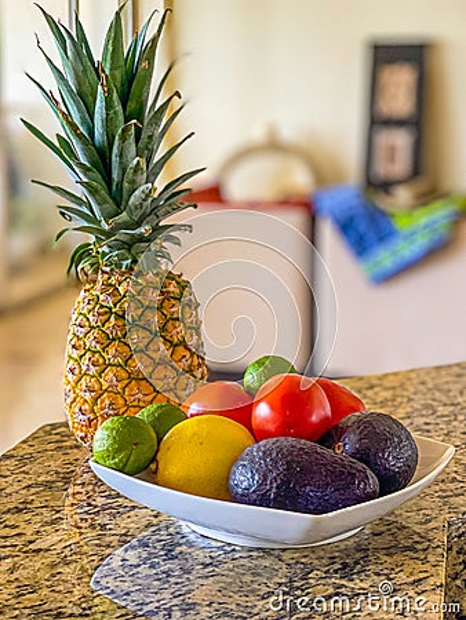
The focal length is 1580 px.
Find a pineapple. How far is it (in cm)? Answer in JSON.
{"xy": [122, 230], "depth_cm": 145.3}
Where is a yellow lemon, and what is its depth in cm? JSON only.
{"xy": [200, 455], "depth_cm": 125.6}
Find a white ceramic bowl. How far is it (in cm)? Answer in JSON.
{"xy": [273, 518], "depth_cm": 119.6}
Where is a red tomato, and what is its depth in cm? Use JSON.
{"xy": [291, 408], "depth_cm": 129.3}
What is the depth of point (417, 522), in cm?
132.0
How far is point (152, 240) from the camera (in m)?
1.47
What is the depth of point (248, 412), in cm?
135.5
